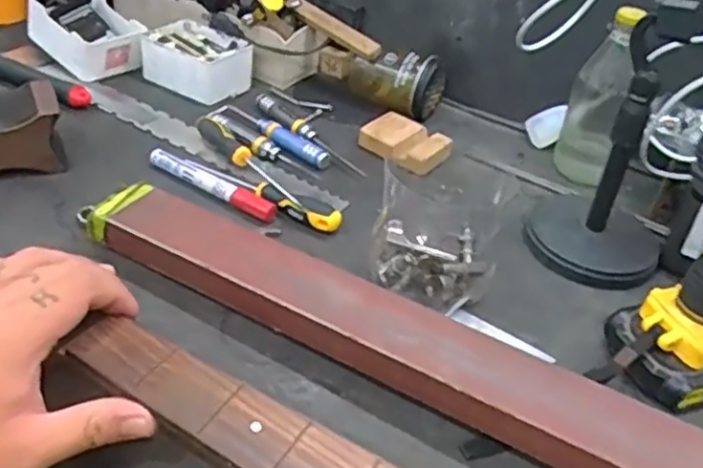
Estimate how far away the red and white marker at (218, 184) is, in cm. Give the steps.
Edges: (150, 153), (275, 215)
Actual size parallel to the image plane ~ 12.0 cm
Size in the image = sqrt((275 - 150)**2 + (215 - 153)**2) = 140 px
Focal length ~ 690 px
Distance = focal length * actual size / size in the image = 690 * 12.0 / 140 = 59.1 cm
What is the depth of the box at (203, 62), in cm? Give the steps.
Edges: (141, 40), (251, 83)
Actual size parallel to the image plane ~ 12.8 cm
Size in the image = sqrt((251 - 141)**2 + (83 - 40)**2) = 118 px
Distance = focal length * actual size / size in the image = 690 * 12.8 / 118 = 74.8 cm
